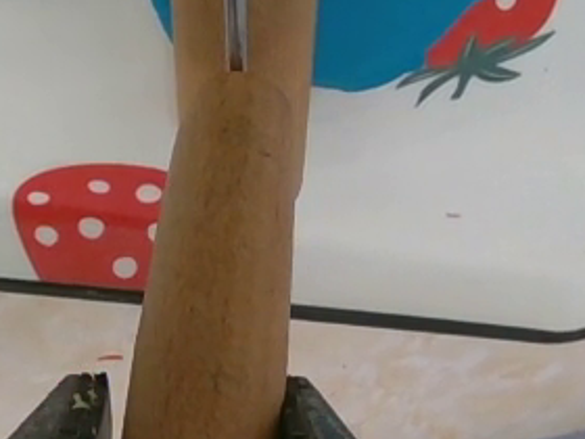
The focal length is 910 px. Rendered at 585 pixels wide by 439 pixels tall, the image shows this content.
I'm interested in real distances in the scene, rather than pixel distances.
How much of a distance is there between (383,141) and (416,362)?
0.441 ft

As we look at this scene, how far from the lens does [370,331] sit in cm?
34.4

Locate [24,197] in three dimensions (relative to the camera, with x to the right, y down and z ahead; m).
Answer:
(-0.072, -0.006, 0.238)

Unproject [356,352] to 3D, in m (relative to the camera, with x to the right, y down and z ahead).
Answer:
(0.024, 0.052, 0.353)

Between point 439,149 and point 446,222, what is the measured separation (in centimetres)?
3.6

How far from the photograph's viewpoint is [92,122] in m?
0.228

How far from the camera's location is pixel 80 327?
0.289m

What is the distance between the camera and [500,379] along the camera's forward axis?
405mm

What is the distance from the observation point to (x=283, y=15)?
0.567 ft

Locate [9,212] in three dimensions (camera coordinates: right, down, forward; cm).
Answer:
(-7.7, -0.2, 23.8)

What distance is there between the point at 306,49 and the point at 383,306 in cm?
15.2

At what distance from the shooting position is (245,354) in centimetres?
13.3

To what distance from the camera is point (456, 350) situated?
0.375 meters

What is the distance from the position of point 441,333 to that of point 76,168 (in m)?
0.158

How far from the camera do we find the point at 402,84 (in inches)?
10.00

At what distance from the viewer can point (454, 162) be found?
28.6 cm
